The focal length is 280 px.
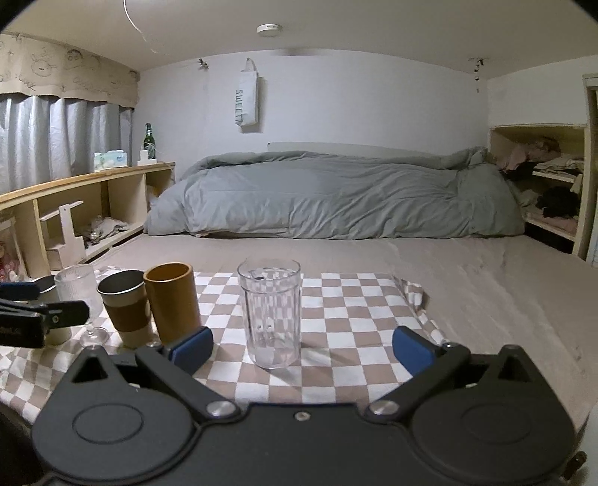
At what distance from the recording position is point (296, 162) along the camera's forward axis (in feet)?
4.388

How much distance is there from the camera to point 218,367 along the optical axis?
0.334m

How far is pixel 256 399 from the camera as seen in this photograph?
288mm

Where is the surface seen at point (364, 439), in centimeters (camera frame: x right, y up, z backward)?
(1.2, -3.6, -4.6)

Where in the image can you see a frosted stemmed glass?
(78,295)

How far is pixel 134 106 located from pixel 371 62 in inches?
56.58

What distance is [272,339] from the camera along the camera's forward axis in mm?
325

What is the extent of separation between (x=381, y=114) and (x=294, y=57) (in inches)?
23.03

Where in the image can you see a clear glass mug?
[269,313]

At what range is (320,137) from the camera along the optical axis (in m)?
1.415

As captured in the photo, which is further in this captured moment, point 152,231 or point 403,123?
point 403,123

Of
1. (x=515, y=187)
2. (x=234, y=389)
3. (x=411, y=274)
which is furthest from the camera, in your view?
(x=515, y=187)

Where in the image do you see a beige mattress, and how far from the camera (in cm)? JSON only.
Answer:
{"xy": [467, 283], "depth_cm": 72.6}

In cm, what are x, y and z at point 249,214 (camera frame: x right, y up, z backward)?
(-23.5, 18.6, -112.8)

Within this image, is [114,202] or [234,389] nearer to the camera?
[234,389]

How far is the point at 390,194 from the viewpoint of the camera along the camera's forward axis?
121.6 cm

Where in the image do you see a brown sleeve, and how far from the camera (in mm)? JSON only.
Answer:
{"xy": [126, 310], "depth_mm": 321}

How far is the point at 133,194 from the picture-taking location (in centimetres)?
115.1

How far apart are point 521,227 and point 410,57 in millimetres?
1123

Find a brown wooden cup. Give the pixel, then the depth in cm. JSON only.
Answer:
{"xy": [172, 301], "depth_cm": 32.3}

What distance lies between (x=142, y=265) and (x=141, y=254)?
117mm

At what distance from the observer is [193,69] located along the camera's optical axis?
4.085ft

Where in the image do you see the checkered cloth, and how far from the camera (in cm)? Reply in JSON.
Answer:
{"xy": [347, 325], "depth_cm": 43.2}
